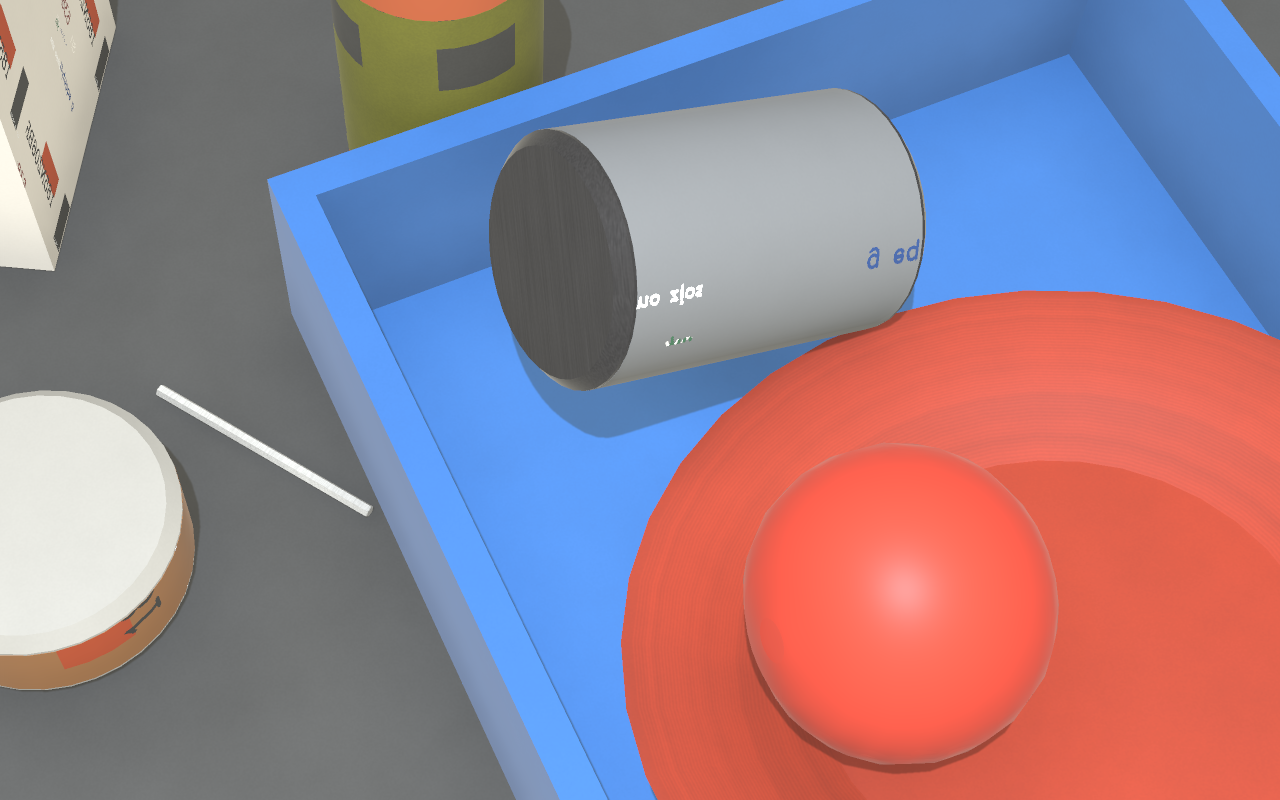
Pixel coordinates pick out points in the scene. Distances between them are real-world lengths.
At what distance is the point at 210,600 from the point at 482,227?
0.14 meters

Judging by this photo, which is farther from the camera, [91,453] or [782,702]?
[91,453]

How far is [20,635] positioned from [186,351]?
12.2 cm

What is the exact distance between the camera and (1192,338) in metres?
0.63

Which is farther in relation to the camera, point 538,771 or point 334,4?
point 334,4

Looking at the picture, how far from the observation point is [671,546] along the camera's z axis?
60.0 centimetres

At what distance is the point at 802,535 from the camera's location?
0.53 m

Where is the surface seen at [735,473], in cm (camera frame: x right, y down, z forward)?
(2.8, 2.2, 61.7)

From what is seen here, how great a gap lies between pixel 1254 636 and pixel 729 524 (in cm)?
15.0

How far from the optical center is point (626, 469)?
655 mm

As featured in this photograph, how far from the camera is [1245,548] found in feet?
1.98

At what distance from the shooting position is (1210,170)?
2.257 feet

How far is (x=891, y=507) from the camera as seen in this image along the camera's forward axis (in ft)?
1.70

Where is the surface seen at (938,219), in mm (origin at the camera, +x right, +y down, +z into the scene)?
(101, -61, 708)

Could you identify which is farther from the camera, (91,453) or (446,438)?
(446,438)

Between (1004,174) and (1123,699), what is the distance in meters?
0.21

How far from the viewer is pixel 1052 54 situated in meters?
0.74
